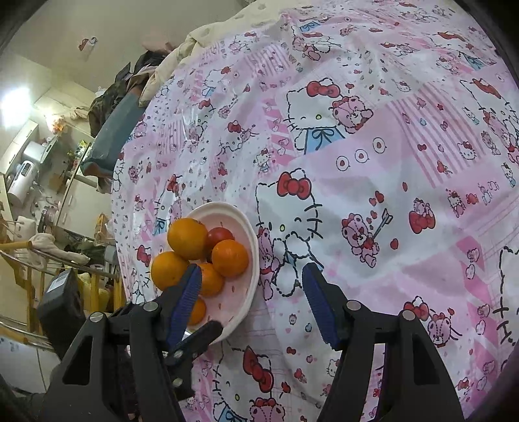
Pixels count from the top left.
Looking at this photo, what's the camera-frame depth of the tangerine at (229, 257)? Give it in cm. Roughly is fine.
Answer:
21 centimetres
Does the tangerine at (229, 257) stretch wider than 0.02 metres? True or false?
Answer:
true
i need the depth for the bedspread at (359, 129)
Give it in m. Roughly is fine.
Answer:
0.18 metres
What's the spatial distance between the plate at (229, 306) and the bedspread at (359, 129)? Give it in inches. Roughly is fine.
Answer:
10 inches
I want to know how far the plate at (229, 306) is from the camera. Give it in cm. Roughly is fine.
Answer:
22 centimetres
